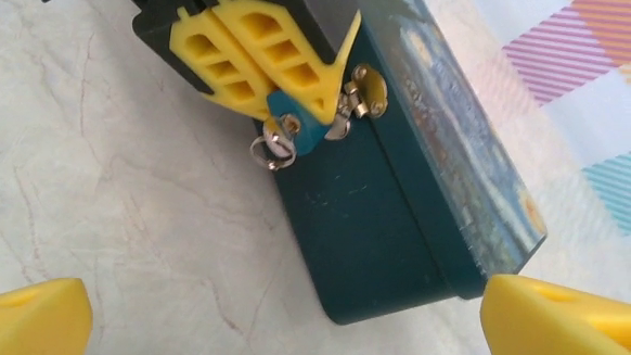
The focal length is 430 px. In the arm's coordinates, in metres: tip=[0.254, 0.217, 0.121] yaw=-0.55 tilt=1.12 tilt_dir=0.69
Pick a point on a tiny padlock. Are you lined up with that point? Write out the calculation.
Tiny padlock: at (293, 129)
Where the gripper would land, going straight down: (134, 350)
Error right in the picture ~ 0.020 m
Error up in the picture ~ 0.065 m
Picture right, in the arm's axes = (cos(yaw), sin(yaw)) = (cos(-0.55), sin(-0.55)) = (0.853, -0.523)
Picture up, in the arm's axes = (-sin(yaw), cos(yaw)) = (0.523, 0.853)
Move = error right * picture right + error up * picture up = 0.020 * (0.853, -0.523) + 0.065 * (0.523, 0.853) = (0.051, 0.045) m
New position = tip + move = (0.254, 0.217) + (0.051, 0.045) = (0.305, 0.262) m
Length of the move = sqrt(0.051**2 + 0.045**2) = 0.068 m
Lined up (within 0.02 m)? 0.068 >= 0.02, so no
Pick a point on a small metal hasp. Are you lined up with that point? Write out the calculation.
Small metal hasp: at (369, 90)
Where the gripper would land, going straight down: (134, 350)
Error right in the picture ~ 0.051 m
Error up in the picture ~ 0.090 m
Picture right, in the arm's axes = (cos(yaw), sin(yaw)) = (cos(-0.55), sin(-0.55)) = (0.853, -0.523)
Picture up, in the arm's axes = (-sin(yaw), cos(yaw)) = (0.523, 0.853)
Move = error right * picture right + error up * picture up = 0.051 * (0.853, -0.523) + 0.090 * (0.523, 0.853) = (0.091, 0.050) m
New position = tip + move = (0.254, 0.217) + (0.091, 0.050) = (0.345, 0.267) m
Length of the move = sqrt(0.091**2 + 0.050**2) = 0.104 m
Lined up (within 0.02 m)? 0.104 >= 0.02, so no
